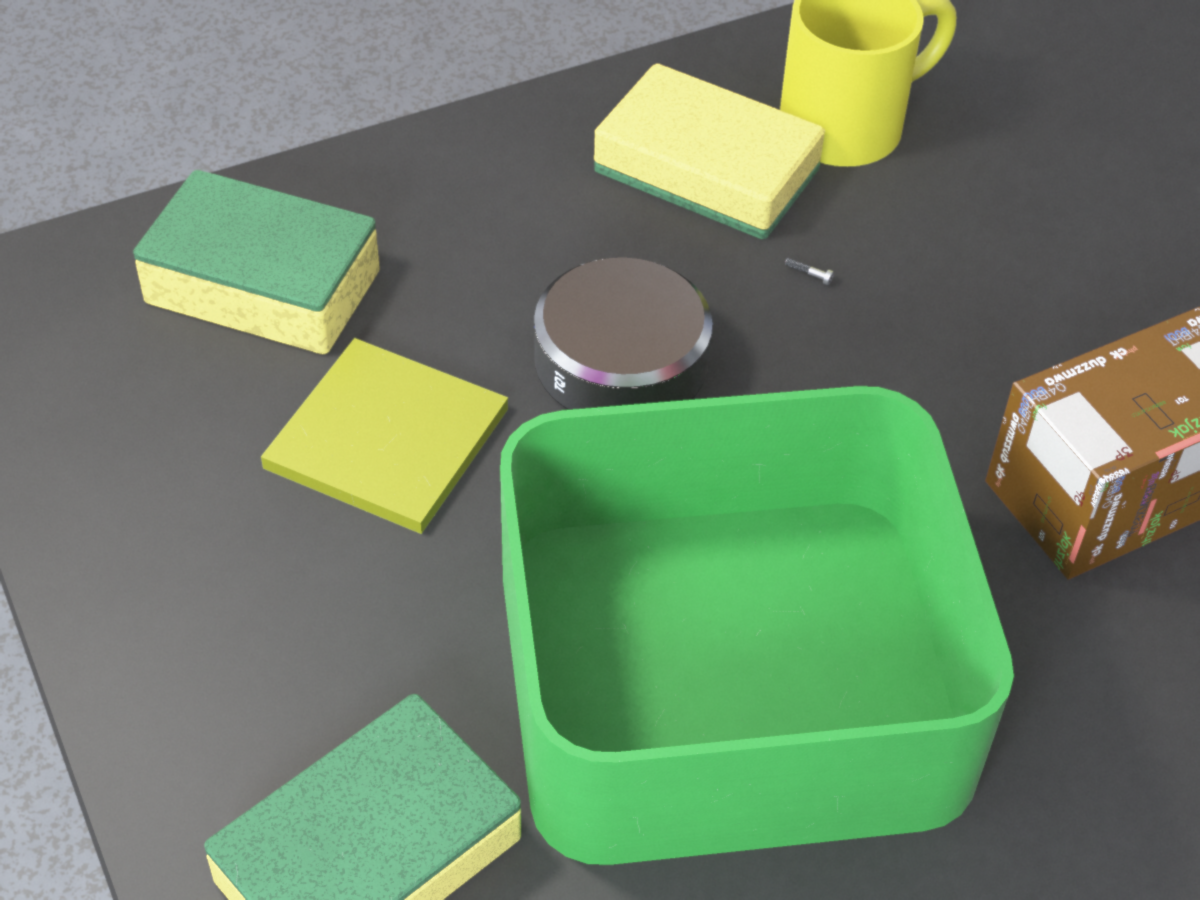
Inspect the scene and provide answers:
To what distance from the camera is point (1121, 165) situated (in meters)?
1.03

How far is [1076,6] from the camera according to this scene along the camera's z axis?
1125 millimetres

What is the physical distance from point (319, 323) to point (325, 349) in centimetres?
1.9

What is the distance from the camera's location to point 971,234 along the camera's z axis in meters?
1.00

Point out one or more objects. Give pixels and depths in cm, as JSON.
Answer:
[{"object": "bin", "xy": [745, 624], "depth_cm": 83.1}, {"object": "tile", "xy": [386, 435], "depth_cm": 88.8}]

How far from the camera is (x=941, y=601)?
0.81m

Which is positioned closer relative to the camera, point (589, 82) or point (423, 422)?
point (423, 422)

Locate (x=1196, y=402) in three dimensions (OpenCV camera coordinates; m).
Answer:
(0.260, -0.021, 0.831)

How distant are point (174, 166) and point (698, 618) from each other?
1.31m

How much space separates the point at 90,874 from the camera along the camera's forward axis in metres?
1.48

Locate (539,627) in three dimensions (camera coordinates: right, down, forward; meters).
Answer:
(-0.026, 0.077, 0.827)

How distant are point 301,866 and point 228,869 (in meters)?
0.03

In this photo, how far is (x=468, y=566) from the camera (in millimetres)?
851

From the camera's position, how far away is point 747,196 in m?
0.97

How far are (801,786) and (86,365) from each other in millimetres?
415

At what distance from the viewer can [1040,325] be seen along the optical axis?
95.6 cm

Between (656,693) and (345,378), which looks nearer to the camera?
(656,693)

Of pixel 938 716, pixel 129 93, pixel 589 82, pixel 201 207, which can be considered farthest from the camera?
pixel 129 93
